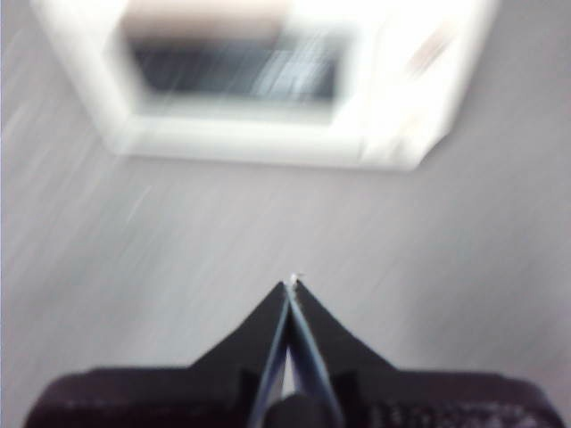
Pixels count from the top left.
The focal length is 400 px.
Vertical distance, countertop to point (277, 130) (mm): 46
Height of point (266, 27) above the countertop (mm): 169
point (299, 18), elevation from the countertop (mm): 178
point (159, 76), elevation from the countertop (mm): 110
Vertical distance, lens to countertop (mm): 363
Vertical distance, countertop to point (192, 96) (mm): 85
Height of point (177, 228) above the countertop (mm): 0
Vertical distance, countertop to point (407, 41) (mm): 162
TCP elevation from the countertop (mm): 237
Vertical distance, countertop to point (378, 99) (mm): 97
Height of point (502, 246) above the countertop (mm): 0
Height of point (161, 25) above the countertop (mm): 171
